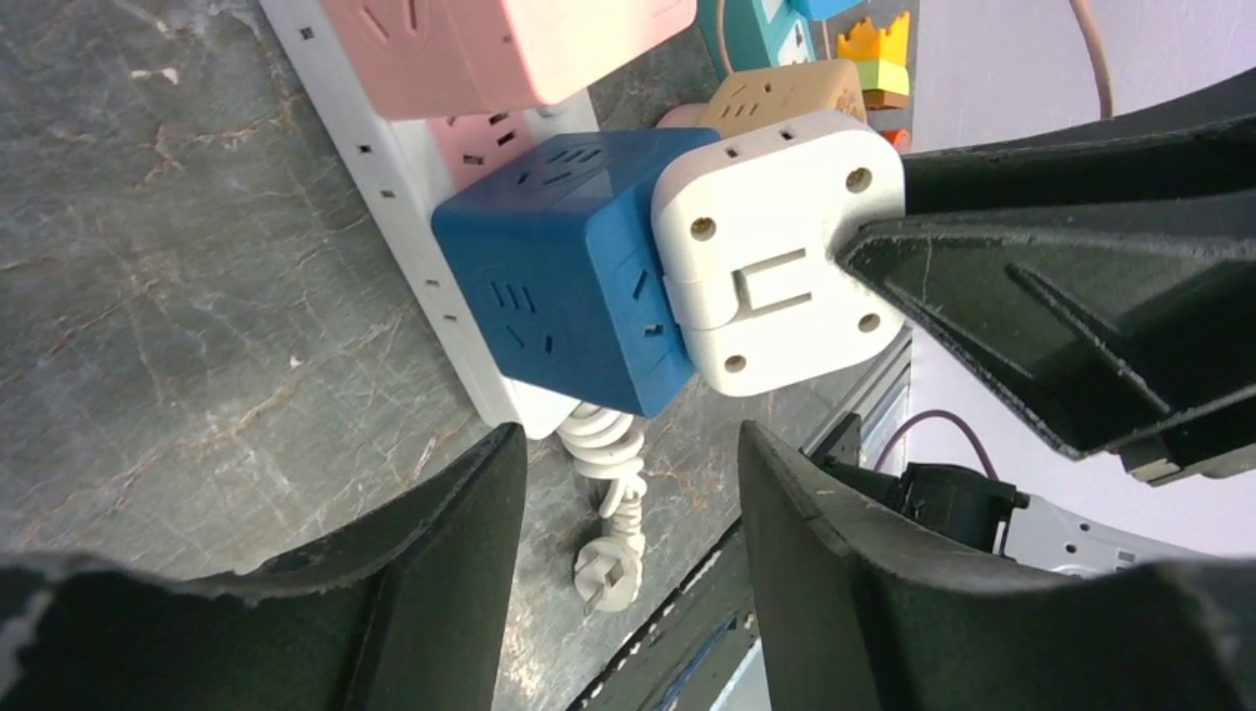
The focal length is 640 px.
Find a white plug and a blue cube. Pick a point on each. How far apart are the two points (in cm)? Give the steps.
White plug: at (765, 196), depth ≈ 14.0 cm
Blue cube: at (542, 230), depth ≈ 14.7 cm
Offset across the image ≈ 5.0 cm
Depth offset = 14.7 - 14.0 = 0.7 cm
Distance = √(offset across the image² + depth offset²) = √(5.0² + 0.7²) = 5.0 cm
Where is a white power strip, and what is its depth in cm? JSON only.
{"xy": [390, 154], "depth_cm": 16.3}
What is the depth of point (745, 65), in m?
0.32
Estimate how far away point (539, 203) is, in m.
0.15
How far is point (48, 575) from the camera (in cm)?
3.4
